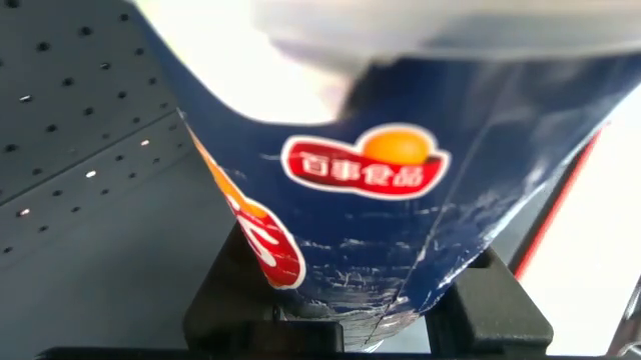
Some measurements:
How far does the surface at x=150, y=93 lie from the point of view of this shot? Roughly is fine.
~271 millimeters

Is it the case that the surface at x=440, y=307 lies farther from the camera than the surface at x=158, y=125? True or false?
False

Depth reading at the surface at x=210, y=295? Roughly is fine.
~72 millimeters

Range to the surface at x=449, y=304? Roughly is fine.
~73 millimeters

What distance is the surface at x=143, y=198 from the camera at? Roughly is fine.
~303 millimeters

Estimate the distance between the camera and the surface at x=56, y=41. Roughly is fine.
~206 millimeters

How far does the surface at x=440, y=307 sit from the surface at x=150, y=93? Roughly is fine.
~278 millimeters

